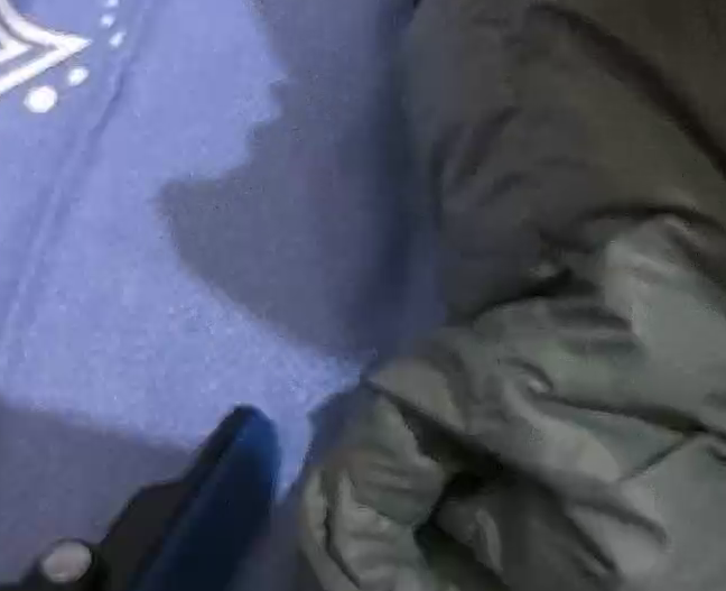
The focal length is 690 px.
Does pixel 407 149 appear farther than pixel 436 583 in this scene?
Yes

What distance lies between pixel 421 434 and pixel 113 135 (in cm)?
9.7

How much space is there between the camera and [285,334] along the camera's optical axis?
134mm

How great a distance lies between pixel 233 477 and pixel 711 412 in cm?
6.9

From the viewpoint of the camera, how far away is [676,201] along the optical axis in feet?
0.273

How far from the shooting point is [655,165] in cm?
8.5

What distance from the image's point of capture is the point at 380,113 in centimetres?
16.4

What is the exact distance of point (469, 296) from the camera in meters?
0.106

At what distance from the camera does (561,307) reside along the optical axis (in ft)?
0.291

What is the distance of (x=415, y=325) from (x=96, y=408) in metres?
0.065

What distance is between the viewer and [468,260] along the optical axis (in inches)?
4.15

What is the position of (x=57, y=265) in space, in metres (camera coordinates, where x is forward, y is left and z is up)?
(0.129, 0.062, 0.005)

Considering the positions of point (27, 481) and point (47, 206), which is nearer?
point (27, 481)

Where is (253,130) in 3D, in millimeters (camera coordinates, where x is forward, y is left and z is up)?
(154, 26, 37)

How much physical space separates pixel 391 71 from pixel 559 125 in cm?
8.8

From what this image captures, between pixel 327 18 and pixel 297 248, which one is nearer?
pixel 297 248

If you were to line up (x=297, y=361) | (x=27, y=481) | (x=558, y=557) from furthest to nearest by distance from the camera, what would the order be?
(x=297, y=361) > (x=27, y=481) > (x=558, y=557)

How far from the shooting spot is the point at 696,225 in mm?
84

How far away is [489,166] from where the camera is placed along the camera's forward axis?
0.100 metres

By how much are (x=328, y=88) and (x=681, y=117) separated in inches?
3.82

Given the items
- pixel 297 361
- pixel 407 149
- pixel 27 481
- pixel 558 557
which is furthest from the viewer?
pixel 407 149

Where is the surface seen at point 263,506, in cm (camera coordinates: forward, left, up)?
(11.2, 1.8, -3.5)

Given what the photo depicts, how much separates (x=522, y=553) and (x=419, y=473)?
19mm
